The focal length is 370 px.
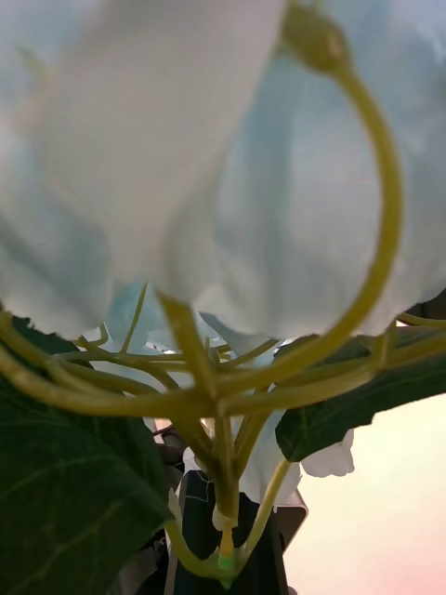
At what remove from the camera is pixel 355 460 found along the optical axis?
515 millimetres

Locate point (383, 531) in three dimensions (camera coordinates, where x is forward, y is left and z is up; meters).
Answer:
(0.415, -0.189, -0.267)

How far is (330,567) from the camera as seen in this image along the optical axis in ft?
1.305

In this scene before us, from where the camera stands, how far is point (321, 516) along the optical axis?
17.97 inches

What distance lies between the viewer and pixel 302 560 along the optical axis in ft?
1.361

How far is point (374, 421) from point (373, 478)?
0.110 meters

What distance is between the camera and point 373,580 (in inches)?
14.71

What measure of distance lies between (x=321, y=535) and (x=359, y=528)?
0.045 meters

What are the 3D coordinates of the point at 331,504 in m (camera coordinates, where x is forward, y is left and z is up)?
(0.467, -0.146, -0.265)

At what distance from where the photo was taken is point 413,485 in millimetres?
453

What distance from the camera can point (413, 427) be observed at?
0.536m

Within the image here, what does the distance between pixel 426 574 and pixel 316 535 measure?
11.6 cm

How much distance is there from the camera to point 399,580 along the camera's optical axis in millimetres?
366
